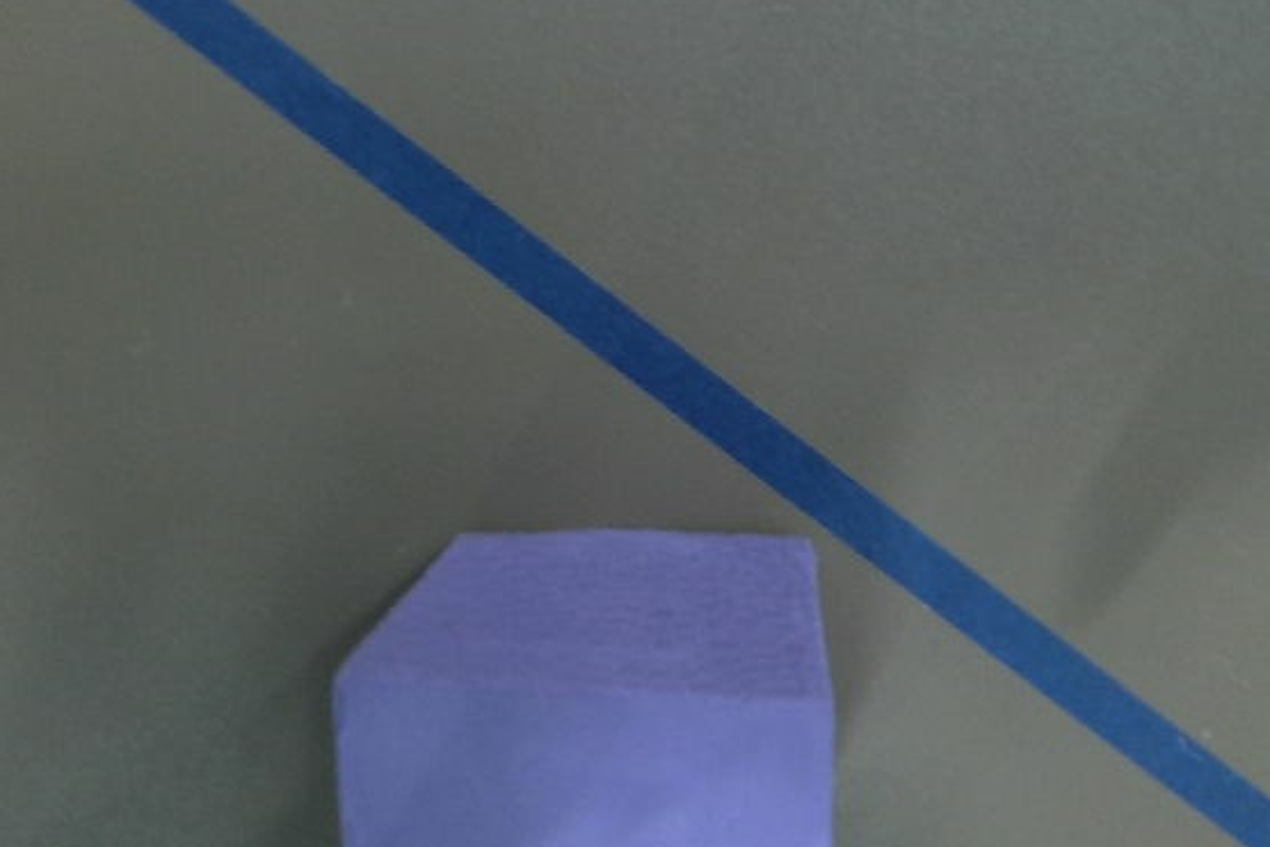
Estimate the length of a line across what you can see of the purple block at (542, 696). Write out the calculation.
Real span ≈ 6.1 cm
Endpoints: (334, 696), (830, 696)
Span in the image = 830 - 334 = 496 px
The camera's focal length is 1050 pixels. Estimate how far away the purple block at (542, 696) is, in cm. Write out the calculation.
Distance from the camera = focal length * real span / span in the image = 1050 * 6.1 / 496 = 12.9 cm
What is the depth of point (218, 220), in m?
0.177
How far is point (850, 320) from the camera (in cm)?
17.9
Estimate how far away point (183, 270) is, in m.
0.178
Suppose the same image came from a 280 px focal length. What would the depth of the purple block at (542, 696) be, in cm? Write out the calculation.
Distance from the camera = focal length * real span / span in the image = 280 * 6.1 / 496 = 3.4 cm
